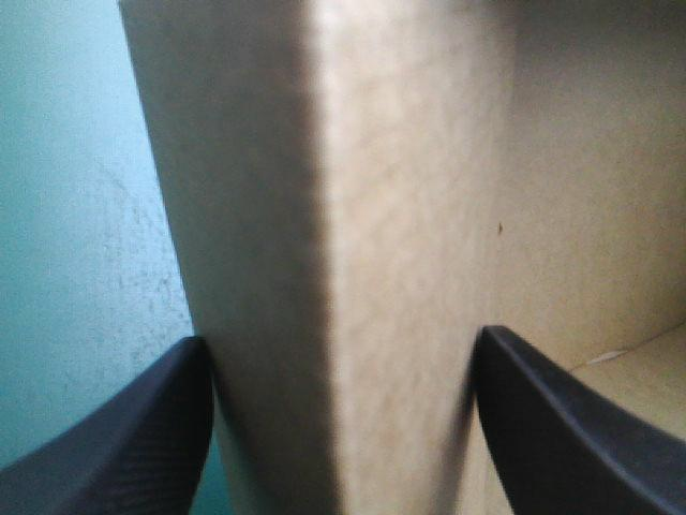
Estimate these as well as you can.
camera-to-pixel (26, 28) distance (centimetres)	42.9
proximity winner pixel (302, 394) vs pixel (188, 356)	pixel (302, 394)
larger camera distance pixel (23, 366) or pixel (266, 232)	pixel (23, 366)
